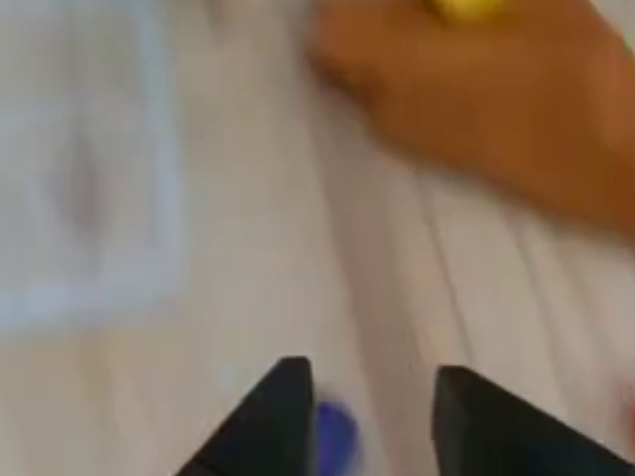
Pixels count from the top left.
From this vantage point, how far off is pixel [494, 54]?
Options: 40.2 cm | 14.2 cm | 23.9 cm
40.2 cm
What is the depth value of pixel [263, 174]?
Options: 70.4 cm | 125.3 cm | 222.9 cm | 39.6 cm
39.6 cm
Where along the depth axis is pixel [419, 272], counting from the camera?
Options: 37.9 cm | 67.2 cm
37.9 cm
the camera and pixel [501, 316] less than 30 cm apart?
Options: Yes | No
No
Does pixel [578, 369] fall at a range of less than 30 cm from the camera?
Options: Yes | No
No
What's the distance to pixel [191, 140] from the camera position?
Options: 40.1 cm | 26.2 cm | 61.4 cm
40.1 cm
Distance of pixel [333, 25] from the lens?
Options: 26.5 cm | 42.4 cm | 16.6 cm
42.4 cm
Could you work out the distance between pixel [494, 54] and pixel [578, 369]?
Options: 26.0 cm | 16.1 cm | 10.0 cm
16.1 cm
